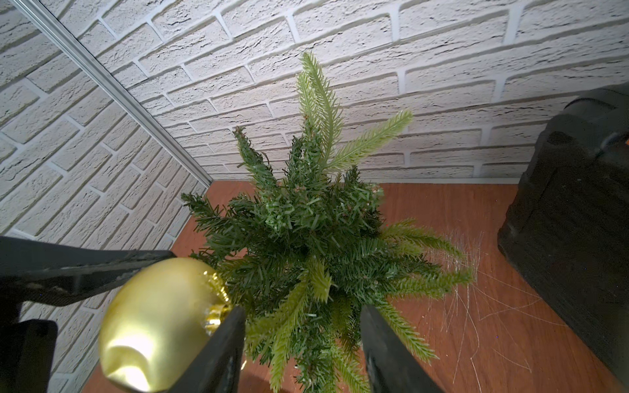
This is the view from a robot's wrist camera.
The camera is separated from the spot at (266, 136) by sixty-two centimetres.
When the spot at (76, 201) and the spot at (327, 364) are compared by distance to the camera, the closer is the spot at (327, 364).
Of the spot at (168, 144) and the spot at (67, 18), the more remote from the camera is the spot at (168, 144).
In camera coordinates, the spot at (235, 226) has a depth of seventeen centimetres.
